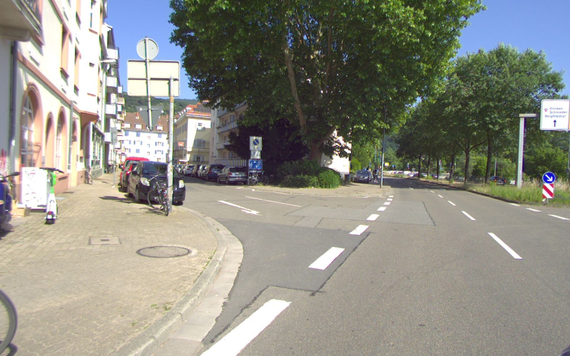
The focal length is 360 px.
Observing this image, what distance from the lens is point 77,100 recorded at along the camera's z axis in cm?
1855

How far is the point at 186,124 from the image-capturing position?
76636mm

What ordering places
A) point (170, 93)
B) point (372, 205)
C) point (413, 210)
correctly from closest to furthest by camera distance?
point (170, 93), point (413, 210), point (372, 205)

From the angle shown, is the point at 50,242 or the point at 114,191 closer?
the point at 50,242

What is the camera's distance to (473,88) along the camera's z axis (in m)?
31.3

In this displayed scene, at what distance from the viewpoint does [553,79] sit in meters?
28.9

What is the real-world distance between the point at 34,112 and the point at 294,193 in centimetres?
1326

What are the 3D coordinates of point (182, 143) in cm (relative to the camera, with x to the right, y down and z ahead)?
(-2082, -676, 7287)

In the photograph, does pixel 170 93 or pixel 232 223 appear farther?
pixel 170 93

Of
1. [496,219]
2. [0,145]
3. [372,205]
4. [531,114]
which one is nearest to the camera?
[0,145]

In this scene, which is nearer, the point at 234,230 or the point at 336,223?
the point at 234,230

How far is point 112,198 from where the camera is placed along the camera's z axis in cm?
1379

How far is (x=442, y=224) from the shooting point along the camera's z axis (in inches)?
407

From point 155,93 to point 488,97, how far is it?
31555mm

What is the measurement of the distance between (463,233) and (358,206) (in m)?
5.94

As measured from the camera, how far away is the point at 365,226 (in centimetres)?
961

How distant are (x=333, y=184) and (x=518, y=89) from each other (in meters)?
18.0

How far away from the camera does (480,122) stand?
30903mm

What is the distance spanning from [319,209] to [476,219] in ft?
16.6

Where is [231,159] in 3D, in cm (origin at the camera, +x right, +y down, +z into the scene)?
(-818, -273, 5499)

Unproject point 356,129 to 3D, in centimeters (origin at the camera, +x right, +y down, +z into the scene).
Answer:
(501, -331, 2560)

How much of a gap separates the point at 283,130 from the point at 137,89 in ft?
75.1

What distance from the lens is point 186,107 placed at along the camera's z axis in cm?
7854
